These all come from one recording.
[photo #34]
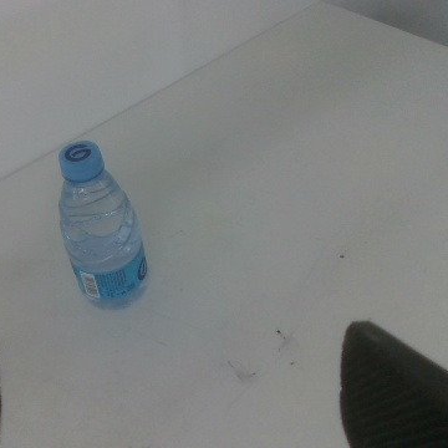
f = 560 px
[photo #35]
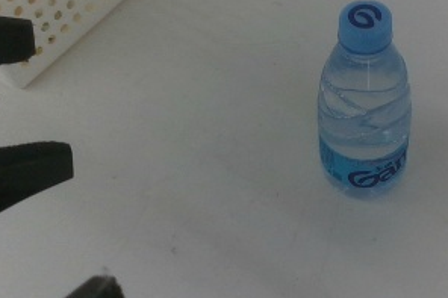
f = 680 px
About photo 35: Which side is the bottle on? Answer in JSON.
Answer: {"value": "right"}
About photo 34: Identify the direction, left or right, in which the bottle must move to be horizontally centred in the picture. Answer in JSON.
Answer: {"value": "right"}
